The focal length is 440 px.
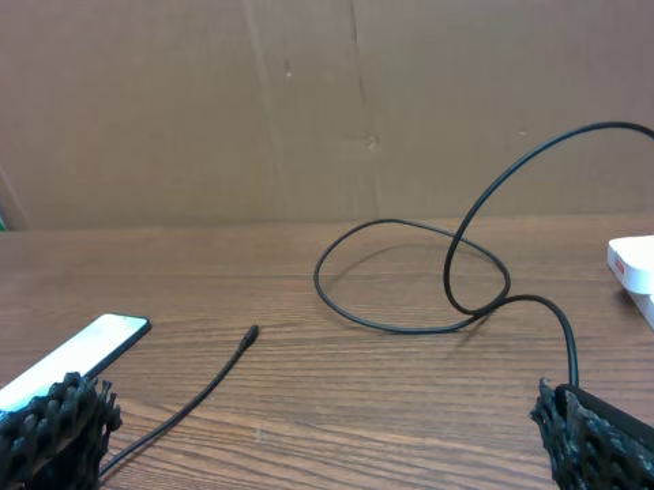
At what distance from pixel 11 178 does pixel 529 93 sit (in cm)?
99.5

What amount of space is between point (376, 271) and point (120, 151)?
1.730 ft

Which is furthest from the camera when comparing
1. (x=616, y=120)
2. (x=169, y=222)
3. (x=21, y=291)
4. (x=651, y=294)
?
(x=169, y=222)

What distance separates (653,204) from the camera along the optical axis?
1.744 ft

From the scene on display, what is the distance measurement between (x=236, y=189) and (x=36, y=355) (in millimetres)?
357

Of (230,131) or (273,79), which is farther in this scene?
(230,131)

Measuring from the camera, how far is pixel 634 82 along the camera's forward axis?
482mm

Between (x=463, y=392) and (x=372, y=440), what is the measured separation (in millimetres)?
79

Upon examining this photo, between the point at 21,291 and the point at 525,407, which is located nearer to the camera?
the point at 525,407

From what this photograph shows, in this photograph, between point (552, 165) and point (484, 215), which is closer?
point (552, 165)

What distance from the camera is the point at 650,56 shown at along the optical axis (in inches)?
18.35

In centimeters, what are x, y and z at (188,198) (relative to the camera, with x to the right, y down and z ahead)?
(-23.6, -8.1, 75.9)

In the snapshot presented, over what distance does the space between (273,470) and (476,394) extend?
6.10 inches

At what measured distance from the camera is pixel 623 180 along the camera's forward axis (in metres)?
0.53

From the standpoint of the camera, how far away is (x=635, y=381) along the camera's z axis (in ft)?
1.02

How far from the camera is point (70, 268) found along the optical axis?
26.86 inches

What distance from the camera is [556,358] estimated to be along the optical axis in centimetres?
34.4

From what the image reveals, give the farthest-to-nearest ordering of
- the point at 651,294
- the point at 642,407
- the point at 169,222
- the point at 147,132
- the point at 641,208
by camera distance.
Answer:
1. the point at 169,222
2. the point at 147,132
3. the point at 641,208
4. the point at 651,294
5. the point at 642,407

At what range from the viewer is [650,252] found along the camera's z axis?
0.36 m

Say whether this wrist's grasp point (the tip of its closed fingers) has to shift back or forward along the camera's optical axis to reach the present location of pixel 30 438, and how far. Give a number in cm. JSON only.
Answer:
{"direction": "back", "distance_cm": 2.5}

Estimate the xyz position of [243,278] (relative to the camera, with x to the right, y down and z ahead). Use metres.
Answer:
(-0.105, 0.042, 0.556)

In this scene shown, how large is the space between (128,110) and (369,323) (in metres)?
0.56

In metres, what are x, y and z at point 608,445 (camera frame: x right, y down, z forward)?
(0.048, 0.034, 0.074)

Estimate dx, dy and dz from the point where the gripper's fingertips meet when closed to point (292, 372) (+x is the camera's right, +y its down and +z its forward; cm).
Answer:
(-3.1, 7.6, 28.9)

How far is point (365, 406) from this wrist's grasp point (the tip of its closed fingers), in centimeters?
25.7

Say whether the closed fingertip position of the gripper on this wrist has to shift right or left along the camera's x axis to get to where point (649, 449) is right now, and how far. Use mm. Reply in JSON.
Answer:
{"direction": "right", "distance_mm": 48}

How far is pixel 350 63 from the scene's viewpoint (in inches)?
22.29
